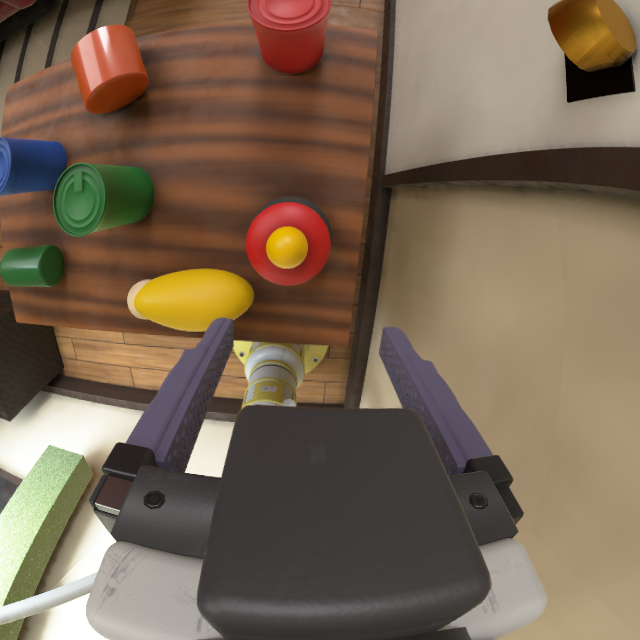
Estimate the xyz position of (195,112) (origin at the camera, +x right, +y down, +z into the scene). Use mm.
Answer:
(-174, -291, 345)

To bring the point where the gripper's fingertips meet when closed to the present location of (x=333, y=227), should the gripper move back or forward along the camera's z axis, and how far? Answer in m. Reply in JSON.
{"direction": "forward", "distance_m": 0.255}

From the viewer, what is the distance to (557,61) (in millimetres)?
196

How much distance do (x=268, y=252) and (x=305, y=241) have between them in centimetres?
4.0

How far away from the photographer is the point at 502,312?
16.36 inches

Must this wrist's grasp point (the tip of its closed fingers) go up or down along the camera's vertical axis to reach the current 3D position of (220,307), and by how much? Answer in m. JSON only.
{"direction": "up", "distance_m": 0.025}

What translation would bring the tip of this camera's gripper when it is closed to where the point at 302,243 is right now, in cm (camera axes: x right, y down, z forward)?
(-1.1, -8.8, 14.5)

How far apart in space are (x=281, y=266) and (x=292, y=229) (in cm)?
4.1

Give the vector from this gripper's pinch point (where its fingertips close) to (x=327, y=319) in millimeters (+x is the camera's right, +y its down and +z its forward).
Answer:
(18, -10, 308)

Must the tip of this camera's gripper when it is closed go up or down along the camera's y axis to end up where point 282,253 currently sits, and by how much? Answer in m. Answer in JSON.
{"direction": "up", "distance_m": 0.076}

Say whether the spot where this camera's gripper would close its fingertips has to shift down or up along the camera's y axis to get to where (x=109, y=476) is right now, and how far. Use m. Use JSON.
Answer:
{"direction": "down", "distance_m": 0.030}

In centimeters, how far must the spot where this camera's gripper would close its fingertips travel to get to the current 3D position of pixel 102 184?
29.8

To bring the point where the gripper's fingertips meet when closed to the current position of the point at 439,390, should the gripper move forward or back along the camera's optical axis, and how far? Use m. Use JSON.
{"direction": "back", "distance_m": 0.057}

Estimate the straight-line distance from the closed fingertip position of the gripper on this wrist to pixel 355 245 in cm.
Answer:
29.6

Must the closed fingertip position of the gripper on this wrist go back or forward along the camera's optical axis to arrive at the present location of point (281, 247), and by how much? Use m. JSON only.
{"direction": "forward", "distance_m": 0.136}

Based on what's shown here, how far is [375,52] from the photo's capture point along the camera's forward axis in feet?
1.057

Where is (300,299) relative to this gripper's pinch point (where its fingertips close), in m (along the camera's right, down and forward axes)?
(-0.022, -0.039, 0.293)

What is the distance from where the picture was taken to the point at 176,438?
0.080 metres

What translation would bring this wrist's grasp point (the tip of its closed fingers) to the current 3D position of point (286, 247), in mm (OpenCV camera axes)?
(-27, -81, 136)

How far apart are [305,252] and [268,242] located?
0.132ft
